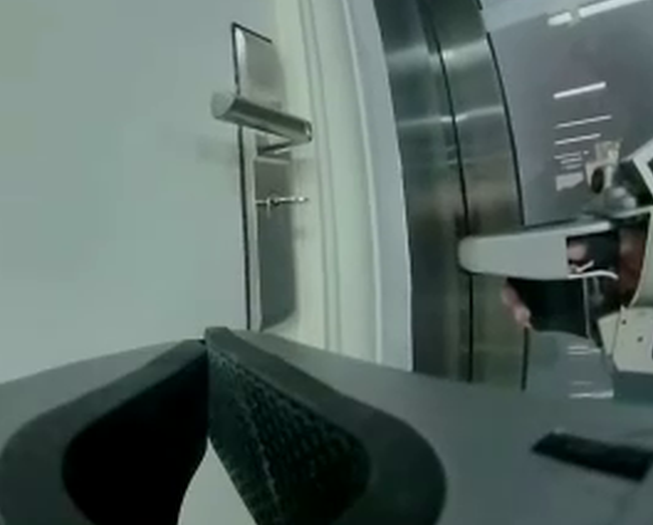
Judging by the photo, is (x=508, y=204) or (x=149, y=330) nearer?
(x=149, y=330)

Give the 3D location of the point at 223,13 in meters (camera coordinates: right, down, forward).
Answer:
(-0.098, -0.266, 0.330)

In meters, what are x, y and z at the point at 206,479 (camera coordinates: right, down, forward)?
(-0.097, 0.206, 0.330)

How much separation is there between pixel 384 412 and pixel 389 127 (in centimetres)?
63.6

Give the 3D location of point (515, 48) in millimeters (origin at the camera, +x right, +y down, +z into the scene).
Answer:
(419, -406, 694)

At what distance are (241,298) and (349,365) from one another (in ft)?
0.91

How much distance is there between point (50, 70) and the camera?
0.18 meters

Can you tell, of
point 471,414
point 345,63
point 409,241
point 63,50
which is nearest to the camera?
point 471,414

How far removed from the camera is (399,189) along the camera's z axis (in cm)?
67.9

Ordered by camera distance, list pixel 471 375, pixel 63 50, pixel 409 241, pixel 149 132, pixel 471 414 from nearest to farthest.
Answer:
pixel 471 414
pixel 63 50
pixel 149 132
pixel 409 241
pixel 471 375

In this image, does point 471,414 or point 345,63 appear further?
point 345,63

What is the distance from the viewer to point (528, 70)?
69.2cm

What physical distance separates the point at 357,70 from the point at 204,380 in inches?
19.26

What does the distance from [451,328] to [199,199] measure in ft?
1.93

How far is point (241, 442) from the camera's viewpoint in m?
0.10

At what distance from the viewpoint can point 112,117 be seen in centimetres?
23.0

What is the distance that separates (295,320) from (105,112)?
0.987 feet

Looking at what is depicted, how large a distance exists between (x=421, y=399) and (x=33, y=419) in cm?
8.1

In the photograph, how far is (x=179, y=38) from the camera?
280 mm

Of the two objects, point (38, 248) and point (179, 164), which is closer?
point (38, 248)

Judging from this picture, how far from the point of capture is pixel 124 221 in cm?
24.9

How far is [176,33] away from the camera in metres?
0.28

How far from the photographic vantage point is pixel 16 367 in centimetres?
18.6
